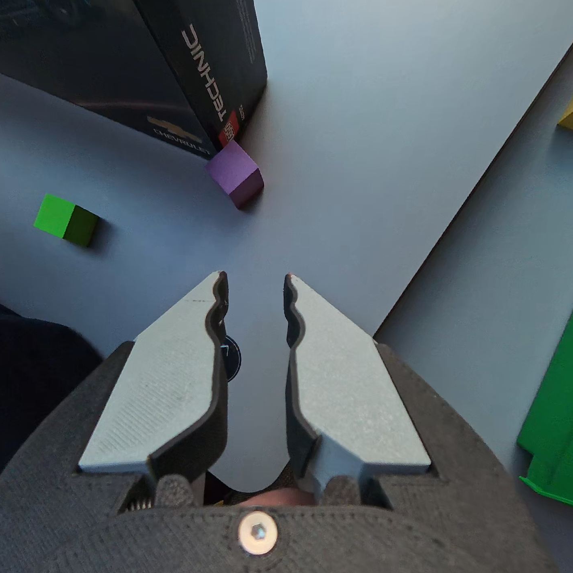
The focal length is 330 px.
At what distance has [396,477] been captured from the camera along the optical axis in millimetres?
62

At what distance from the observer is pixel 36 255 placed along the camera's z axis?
23.4cm

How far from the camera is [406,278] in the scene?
0.692 ft

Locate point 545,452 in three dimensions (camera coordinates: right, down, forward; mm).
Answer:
(165, 109, 220)

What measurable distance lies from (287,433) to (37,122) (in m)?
0.311

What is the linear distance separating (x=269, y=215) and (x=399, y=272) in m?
0.092

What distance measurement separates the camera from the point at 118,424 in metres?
0.065

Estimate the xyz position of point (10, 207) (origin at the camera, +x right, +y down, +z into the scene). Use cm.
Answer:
(-21.9, -6.2, 24.2)

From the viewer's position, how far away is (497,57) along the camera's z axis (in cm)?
22.5

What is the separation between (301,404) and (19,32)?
25.8 centimetres

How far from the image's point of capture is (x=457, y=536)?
0.174 feet

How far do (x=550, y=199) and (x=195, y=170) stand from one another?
268 mm

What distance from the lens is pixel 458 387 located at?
0.261 metres

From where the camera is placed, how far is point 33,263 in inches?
9.18

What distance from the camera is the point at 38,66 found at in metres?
0.214

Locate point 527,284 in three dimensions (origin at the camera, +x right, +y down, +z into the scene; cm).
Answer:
(18.0, 0.0, 26.7)

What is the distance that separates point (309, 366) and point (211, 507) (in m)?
0.044
